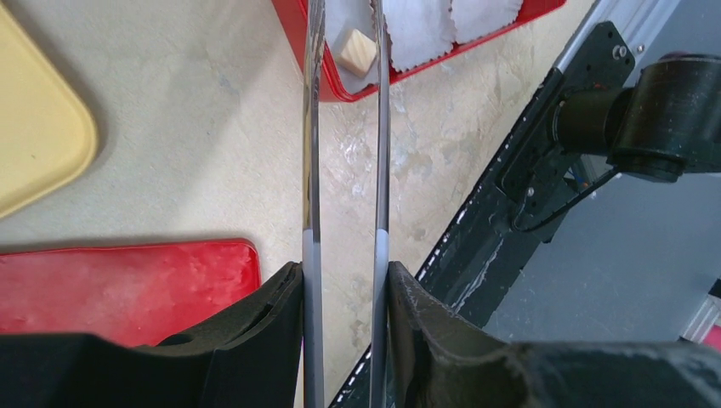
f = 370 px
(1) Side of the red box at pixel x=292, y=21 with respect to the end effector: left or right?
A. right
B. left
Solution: B.
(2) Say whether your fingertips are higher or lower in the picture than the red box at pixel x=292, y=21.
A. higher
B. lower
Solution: B.
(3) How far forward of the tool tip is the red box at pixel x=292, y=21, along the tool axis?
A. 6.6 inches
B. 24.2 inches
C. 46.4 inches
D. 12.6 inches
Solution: A.
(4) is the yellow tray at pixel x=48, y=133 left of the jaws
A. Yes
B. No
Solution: A.
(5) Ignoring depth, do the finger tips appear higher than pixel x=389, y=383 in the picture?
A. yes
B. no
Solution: A.
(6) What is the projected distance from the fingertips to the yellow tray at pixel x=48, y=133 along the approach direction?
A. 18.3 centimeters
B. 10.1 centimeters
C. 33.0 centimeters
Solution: B.
